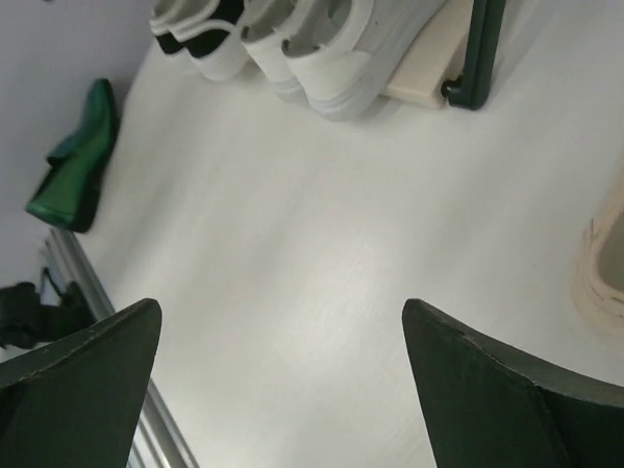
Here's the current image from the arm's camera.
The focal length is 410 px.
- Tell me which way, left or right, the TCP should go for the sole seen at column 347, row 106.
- right
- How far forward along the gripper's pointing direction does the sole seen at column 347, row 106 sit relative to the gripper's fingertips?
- 25.8 centimeters
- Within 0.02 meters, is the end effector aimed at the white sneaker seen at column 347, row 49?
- no
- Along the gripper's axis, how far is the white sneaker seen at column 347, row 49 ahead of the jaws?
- 26.1 centimeters
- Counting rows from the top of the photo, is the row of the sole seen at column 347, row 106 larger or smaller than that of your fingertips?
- smaller
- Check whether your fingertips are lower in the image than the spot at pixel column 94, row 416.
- no
